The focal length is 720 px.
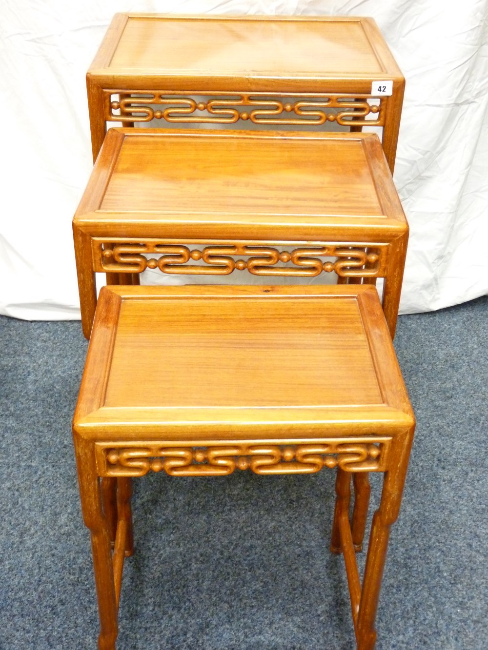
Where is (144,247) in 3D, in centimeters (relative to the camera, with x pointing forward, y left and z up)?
(104, 14, 11)

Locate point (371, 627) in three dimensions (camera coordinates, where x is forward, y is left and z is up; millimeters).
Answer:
(1021, -182, -432)

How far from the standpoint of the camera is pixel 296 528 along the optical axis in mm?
1319

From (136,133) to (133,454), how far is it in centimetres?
64

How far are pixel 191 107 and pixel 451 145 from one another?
0.68m

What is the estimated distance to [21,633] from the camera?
1.14m

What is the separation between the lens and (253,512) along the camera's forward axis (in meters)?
1.35

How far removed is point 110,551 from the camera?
0.94 metres

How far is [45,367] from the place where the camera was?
1.68 metres

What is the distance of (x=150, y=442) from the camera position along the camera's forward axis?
2.65 feet

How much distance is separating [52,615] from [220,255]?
2.13 feet

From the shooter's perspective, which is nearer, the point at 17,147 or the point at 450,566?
the point at 450,566

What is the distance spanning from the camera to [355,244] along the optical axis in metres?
1.03

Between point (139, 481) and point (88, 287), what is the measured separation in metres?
0.50

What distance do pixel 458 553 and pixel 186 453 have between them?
68cm

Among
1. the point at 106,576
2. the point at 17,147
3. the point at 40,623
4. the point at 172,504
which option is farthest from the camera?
the point at 17,147

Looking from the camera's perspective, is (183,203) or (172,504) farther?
(172,504)

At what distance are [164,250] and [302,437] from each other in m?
0.37

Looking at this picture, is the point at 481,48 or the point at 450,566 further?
the point at 481,48

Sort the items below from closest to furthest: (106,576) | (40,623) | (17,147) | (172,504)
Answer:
1. (106,576)
2. (40,623)
3. (172,504)
4. (17,147)

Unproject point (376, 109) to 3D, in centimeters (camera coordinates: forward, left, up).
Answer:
(124, -23, 37)

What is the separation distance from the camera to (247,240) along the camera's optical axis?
1.03 meters

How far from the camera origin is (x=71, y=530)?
1308mm
